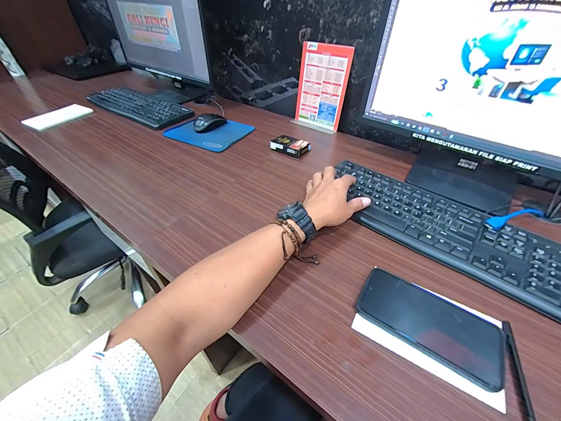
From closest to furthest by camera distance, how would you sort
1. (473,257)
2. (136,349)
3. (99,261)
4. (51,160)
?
1. (136,349)
2. (473,257)
3. (51,160)
4. (99,261)

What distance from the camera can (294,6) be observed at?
2.122ft

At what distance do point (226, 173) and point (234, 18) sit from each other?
22.18 inches

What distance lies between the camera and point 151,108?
32.29 inches

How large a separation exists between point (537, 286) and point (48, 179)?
145.4 cm

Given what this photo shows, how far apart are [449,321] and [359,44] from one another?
628 mm

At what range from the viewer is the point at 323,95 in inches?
27.86

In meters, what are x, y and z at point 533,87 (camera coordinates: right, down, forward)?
(0.405, -0.196, 0.389)

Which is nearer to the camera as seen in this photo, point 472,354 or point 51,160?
point 472,354

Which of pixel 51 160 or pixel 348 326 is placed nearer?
pixel 348 326

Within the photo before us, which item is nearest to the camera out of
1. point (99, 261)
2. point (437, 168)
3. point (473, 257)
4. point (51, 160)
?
point (473, 257)

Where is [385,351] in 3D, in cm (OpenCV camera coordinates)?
(12.6, 17.0, 29.2)

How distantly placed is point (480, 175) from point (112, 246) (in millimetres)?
1129

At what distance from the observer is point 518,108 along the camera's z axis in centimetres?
41.2

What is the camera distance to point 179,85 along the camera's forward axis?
978 millimetres

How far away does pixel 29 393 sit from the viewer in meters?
0.193

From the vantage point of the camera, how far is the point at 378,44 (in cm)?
49.1

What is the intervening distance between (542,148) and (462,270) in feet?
0.877

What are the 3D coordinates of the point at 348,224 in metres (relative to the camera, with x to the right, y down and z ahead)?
(0.124, 0.026, 0.444)

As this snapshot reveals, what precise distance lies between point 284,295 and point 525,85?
0.510 m

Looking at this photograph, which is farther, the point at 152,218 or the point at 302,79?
the point at 302,79

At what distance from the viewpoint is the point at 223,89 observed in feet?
3.166

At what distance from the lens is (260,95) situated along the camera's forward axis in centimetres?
87.8
